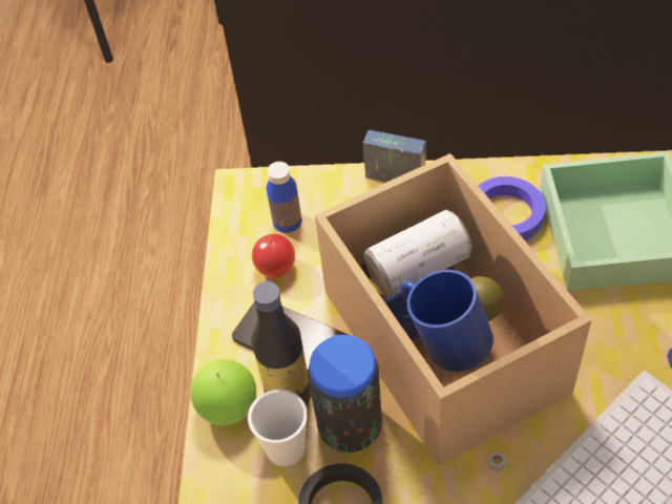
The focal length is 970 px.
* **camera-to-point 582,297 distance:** 1313 mm
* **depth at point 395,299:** 1251 mm
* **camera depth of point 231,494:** 1177 mm
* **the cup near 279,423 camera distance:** 1205 mm
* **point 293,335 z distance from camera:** 1127 mm
